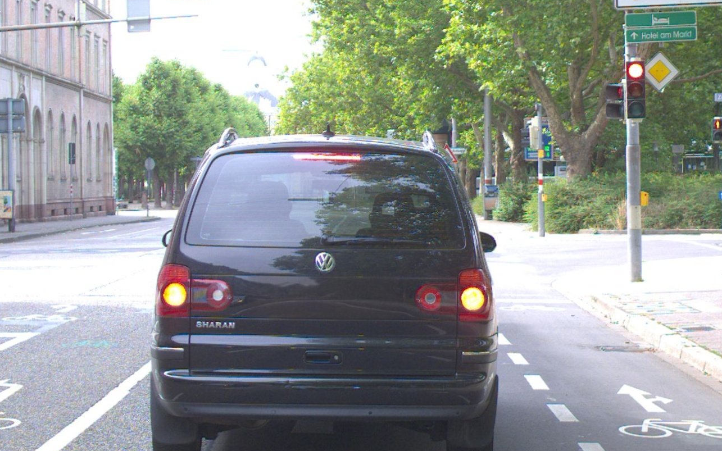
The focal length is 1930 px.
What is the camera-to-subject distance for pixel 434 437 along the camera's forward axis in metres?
10.0

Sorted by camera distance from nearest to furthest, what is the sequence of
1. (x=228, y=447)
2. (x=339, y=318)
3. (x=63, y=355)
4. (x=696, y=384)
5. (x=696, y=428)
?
(x=339, y=318) → (x=228, y=447) → (x=696, y=428) → (x=696, y=384) → (x=63, y=355)

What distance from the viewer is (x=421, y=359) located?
904 cm

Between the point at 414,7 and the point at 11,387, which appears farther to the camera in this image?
the point at 414,7

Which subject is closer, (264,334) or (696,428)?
(264,334)

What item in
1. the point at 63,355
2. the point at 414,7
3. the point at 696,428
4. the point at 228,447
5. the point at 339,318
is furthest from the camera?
the point at 414,7

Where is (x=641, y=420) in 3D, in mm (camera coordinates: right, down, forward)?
(1795, 1246, 12302)

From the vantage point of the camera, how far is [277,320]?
917 centimetres

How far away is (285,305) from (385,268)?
0.50 m

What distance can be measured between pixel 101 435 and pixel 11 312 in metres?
10.5

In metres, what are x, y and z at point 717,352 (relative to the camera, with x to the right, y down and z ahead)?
(3.04, 1.08, 16.31)

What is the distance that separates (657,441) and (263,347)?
3.16 m

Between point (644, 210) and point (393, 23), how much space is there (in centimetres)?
2114

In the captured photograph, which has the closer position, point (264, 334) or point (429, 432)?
point (264, 334)

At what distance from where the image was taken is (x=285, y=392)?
29.6 feet

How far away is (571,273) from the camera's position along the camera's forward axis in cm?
3059

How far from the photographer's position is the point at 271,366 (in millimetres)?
9042

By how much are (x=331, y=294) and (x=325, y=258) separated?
0.18 meters

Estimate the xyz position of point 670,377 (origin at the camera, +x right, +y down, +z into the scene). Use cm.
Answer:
(244, 119, 1517)

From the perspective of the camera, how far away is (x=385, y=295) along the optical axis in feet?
29.7

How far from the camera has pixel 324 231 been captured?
30.3ft

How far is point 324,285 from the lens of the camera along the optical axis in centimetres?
909

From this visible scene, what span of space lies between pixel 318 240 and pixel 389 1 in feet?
204
